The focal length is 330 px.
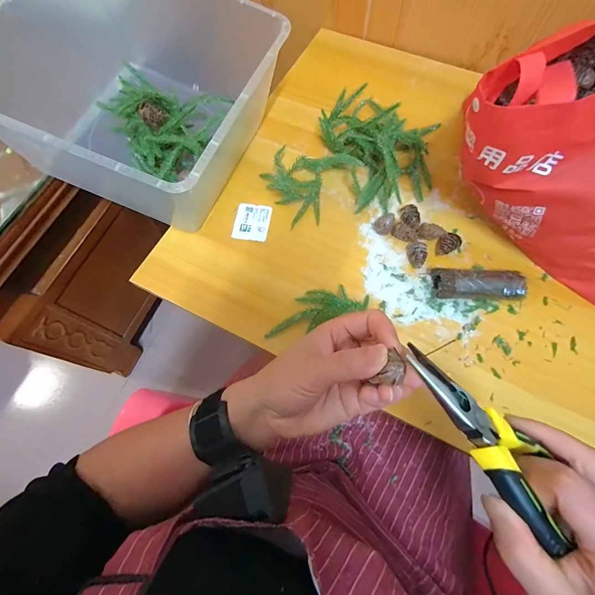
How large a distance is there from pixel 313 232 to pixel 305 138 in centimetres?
17.9

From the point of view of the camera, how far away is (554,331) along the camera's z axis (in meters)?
0.402

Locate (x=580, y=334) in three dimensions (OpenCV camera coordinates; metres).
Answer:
(0.344, 0.045, 0.399)

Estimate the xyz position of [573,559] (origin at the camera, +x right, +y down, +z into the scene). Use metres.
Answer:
(0.140, 0.133, 0.167)

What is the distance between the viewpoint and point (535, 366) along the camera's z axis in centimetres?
38.8

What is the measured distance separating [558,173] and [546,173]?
0.012 meters

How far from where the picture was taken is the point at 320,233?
459 millimetres

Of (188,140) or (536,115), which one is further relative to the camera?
(188,140)

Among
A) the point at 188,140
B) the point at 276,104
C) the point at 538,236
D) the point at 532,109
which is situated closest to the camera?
the point at 532,109

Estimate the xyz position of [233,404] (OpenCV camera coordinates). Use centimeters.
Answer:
(-4.8, 8.0, 24.5)

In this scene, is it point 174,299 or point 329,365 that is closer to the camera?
point 329,365

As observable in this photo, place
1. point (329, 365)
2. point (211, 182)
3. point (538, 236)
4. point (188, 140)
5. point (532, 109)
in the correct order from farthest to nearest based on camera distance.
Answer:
point (211, 182), point (188, 140), point (538, 236), point (532, 109), point (329, 365)

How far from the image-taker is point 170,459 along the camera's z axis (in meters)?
0.267

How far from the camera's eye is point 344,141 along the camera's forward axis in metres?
0.491

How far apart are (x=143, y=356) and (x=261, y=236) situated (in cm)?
66.3

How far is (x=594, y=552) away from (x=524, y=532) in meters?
0.028

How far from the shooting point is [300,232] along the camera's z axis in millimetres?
460

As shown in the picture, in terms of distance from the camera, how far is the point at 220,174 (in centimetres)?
49.3

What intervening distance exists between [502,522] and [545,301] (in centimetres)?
34.0

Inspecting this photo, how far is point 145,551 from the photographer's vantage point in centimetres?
20.2

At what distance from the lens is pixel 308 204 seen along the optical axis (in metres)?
0.473

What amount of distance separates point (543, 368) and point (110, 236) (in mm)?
749

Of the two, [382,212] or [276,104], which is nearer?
[382,212]
